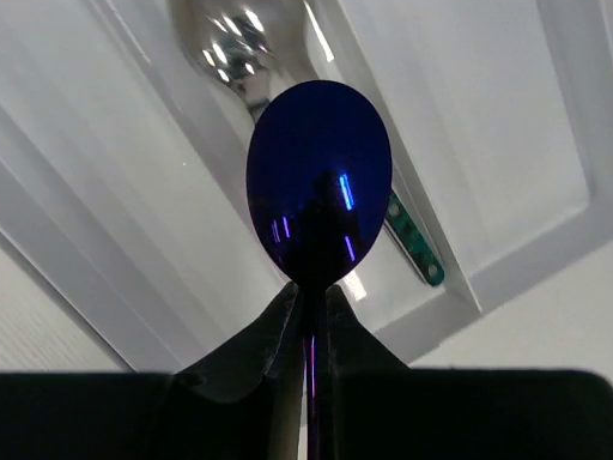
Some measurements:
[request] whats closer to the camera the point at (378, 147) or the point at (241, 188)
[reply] point at (378, 147)
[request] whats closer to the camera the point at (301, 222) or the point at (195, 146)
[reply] point at (301, 222)
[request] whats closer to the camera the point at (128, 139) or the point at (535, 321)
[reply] point at (128, 139)
